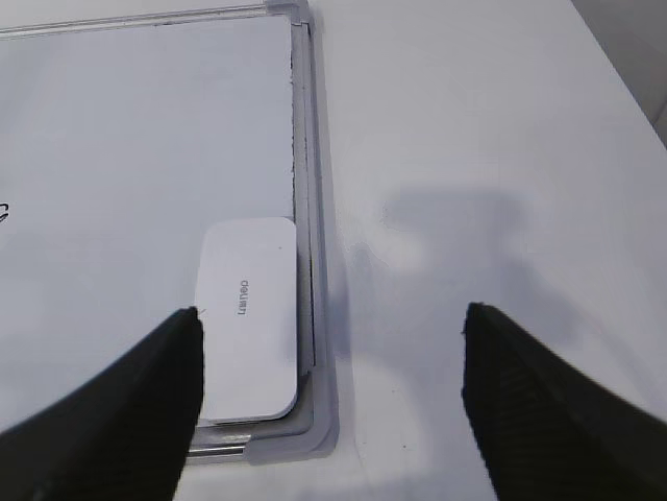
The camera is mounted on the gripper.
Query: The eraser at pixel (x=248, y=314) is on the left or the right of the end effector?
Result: Hmm, left.
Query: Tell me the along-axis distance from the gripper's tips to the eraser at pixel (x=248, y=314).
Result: Roughly 0.152 metres.
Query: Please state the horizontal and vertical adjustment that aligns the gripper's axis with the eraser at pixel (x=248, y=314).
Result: The gripper should go 0.045 metres to the left and 0.093 metres down.
